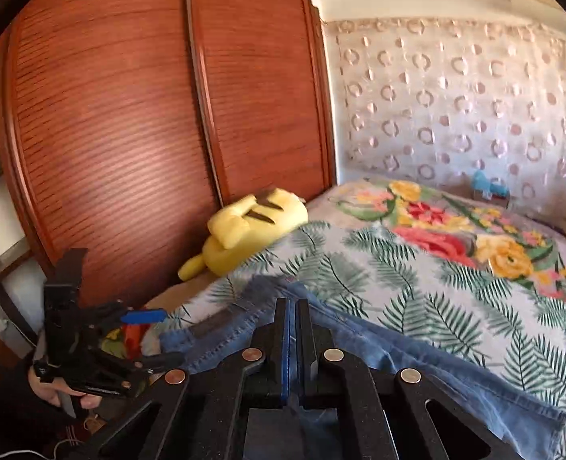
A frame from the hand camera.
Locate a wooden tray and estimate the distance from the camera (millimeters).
can't see any wooden tray
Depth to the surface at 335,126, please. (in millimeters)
2181 mm
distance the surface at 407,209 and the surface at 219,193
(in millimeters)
846 mm
